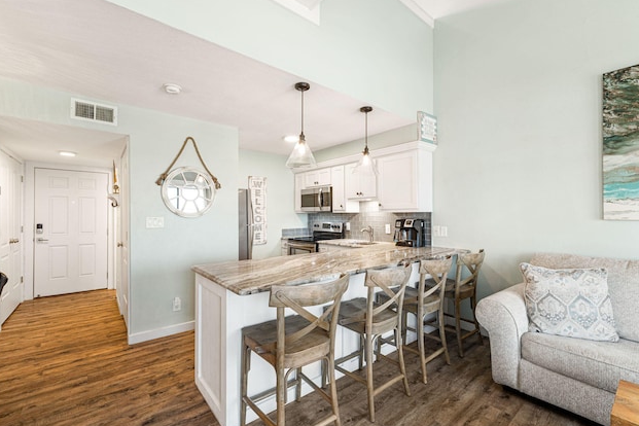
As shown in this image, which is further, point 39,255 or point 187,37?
point 39,255

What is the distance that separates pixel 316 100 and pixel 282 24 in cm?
71

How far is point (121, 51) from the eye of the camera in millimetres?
1966

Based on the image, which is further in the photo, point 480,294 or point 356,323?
point 480,294

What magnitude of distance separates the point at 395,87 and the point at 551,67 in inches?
54.8

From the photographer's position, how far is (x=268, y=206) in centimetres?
515

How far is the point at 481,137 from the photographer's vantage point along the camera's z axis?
322 cm

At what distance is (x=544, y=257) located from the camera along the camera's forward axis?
265cm

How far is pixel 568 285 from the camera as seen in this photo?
211 cm

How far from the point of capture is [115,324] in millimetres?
3565

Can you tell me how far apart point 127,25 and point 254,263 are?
1.72 metres

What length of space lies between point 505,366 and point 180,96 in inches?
135

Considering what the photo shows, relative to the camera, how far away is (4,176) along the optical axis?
3594mm

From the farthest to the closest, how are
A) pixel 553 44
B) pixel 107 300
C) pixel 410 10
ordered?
1. pixel 107 300
2. pixel 410 10
3. pixel 553 44

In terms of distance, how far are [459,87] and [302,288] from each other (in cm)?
312

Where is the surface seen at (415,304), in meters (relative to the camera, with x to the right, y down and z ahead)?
(0.79, 0.75, 2.46)

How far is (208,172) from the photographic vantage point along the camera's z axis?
3438 mm

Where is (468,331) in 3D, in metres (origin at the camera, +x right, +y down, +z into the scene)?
(1.63, 1.30, 3.26)

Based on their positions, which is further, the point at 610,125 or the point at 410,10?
the point at 410,10

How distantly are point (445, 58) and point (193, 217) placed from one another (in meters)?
3.46

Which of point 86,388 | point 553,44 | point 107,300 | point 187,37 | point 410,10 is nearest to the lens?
point 187,37

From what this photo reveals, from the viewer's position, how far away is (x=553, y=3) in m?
2.76

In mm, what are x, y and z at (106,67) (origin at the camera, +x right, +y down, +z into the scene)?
(-1557, -1064, 2164)
